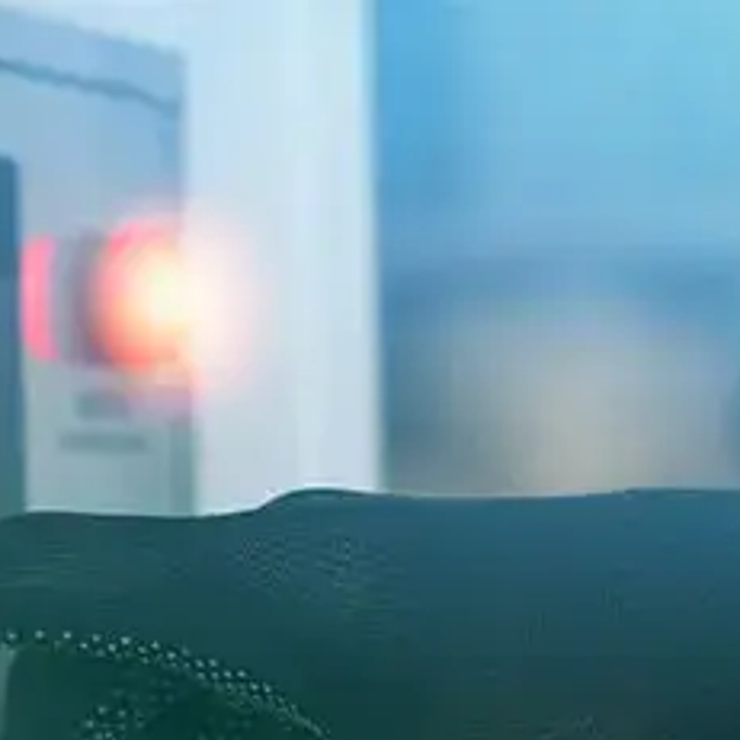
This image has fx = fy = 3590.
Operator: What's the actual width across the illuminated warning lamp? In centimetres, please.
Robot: about 3.1 centimetres
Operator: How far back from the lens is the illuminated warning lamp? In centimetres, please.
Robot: about 74.5 centimetres
